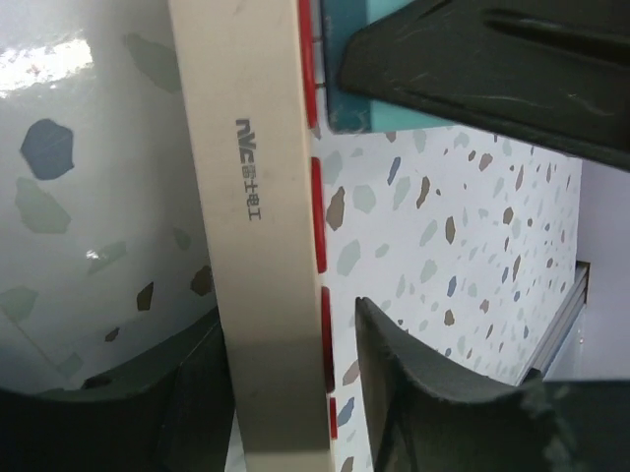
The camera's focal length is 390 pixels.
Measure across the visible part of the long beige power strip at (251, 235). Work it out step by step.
Real span ≈ 2.5 cm
Edges: (208, 239), (312, 230)
Apparent span = sqrt((312 - 208)^2 + (239 - 230)^2) = 104 px
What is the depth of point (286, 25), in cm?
8.3
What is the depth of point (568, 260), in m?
0.500
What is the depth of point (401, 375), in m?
0.076
